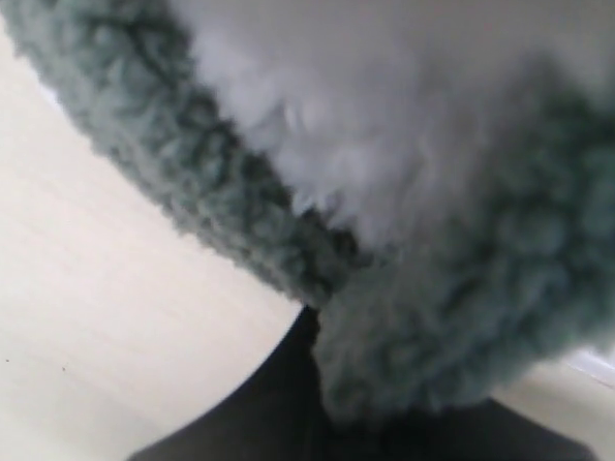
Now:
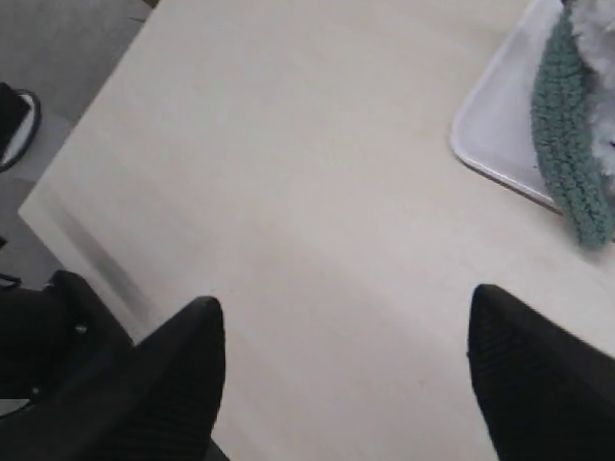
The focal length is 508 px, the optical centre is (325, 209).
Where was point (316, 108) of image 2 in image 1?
out of view
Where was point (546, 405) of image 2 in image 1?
on the gripper
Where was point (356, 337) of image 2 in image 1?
out of view
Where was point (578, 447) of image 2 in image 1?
on the gripper
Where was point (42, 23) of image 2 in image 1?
out of view
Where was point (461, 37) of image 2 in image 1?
out of view
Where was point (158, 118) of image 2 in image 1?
out of view
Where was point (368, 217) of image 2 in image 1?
out of view
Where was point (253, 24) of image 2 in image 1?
out of view
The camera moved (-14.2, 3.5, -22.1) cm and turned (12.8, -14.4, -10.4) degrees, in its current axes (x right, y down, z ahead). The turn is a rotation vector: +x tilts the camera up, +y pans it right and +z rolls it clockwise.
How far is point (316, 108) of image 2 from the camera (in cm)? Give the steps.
In image 1: out of view, so can't triangulate
Depth by eye ≈ 48.8 cm
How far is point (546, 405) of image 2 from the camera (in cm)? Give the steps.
In image 1: it moves with the camera, so can't triangulate
Depth by eye ≈ 8.1 cm
